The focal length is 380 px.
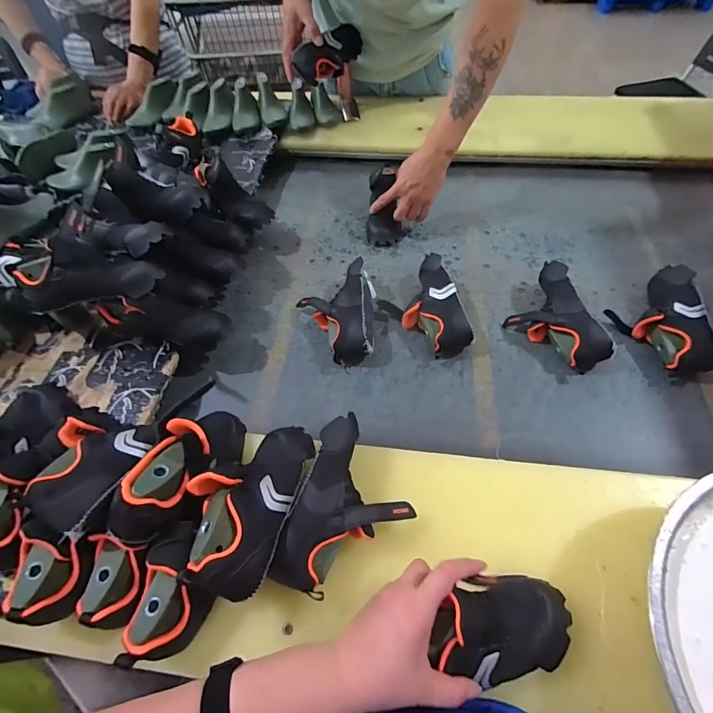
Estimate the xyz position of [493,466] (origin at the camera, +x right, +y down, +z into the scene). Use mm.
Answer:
(185, 147, 506)

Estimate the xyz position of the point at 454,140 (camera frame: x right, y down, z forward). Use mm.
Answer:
(183, -401, 708)

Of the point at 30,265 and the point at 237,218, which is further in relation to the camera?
the point at 237,218

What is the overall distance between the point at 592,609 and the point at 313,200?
2.961 feet

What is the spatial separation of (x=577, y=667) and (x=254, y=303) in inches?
27.62

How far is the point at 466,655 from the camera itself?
33.2 cm

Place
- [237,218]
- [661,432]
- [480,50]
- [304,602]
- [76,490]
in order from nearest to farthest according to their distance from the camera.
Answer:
[76,490] < [304,602] < [661,432] < [480,50] < [237,218]

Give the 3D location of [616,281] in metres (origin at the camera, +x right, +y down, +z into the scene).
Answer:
(0.504, -0.145, 0.723)

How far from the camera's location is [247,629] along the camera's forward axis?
41.8 cm

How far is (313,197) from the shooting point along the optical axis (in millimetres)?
931

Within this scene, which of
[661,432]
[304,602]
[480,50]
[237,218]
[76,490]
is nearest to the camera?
[76,490]

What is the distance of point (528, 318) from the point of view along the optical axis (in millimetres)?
639

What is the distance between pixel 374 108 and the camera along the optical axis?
3.476ft

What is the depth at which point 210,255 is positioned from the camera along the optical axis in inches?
27.47

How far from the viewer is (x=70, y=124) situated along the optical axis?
1.022 metres

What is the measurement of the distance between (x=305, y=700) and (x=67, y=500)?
284mm

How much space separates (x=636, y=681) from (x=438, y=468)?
27.3 cm

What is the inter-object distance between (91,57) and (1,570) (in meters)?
1.326

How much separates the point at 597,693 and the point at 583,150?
3.449ft

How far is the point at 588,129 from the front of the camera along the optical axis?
923mm

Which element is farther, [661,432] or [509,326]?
[509,326]

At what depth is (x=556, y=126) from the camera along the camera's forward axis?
36.79 inches

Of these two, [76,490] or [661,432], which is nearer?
[76,490]
